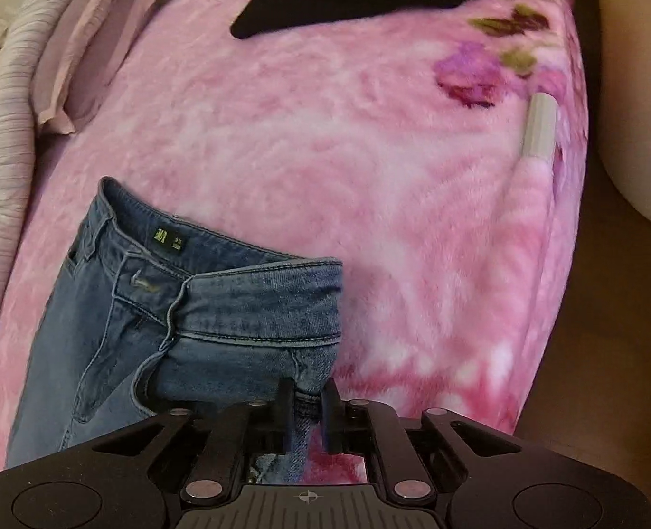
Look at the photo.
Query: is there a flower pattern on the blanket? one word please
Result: yes
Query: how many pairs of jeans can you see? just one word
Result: one
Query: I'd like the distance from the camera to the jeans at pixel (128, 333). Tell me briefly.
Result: I'd say 224 millimetres.
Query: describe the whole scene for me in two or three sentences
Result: a pair of blue jeans lies on a fuzzy pink blanket with a floral pattern, and the black gripper is at the waistband. there are pale pink and whitish cushions or bedding on the left and something black at the top edge. a pale tube-like object rests near the right edge of the blanket, with a brown floor beyond it.
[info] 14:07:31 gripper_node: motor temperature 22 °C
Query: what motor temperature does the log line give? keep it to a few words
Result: 22 °C
